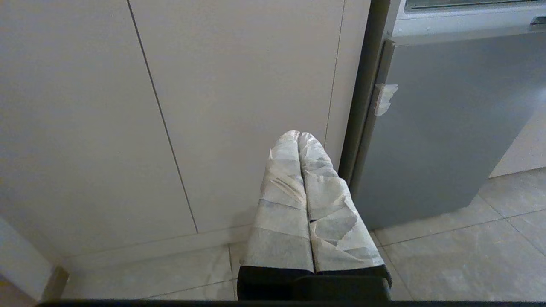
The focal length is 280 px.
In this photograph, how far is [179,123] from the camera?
0.718 meters

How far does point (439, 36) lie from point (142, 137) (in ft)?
2.568

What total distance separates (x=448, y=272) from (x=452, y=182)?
1.129 feet

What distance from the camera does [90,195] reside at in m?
0.791

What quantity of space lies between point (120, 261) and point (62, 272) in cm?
17.6

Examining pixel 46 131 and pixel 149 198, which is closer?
pixel 46 131

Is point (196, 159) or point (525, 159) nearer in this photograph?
point (196, 159)

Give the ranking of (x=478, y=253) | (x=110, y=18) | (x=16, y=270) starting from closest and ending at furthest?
(x=110, y=18)
(x=16, y=270)
(x=478, y=253)

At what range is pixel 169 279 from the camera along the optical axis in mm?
1013

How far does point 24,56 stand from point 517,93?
1.250 m

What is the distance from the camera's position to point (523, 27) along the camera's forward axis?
2.329ft

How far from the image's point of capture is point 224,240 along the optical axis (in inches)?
43.20

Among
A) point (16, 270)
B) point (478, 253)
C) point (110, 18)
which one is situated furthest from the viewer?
point (478, 253)

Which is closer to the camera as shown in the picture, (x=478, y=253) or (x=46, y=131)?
(x=46, y=131)

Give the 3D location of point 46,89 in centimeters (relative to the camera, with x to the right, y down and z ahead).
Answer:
(-47.3, -14.1, 58.9)

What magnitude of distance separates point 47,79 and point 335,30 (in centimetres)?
64.1

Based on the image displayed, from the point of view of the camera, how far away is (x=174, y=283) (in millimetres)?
1004

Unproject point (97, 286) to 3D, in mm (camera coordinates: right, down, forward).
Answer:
(-621, 468, 998)

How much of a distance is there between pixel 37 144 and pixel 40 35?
26.8 centimetres

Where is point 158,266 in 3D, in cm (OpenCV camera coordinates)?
(-41.9, 41.3, 104.2)

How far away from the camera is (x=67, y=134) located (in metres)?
0.662

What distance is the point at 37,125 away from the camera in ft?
2.072

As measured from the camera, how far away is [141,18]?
547mm
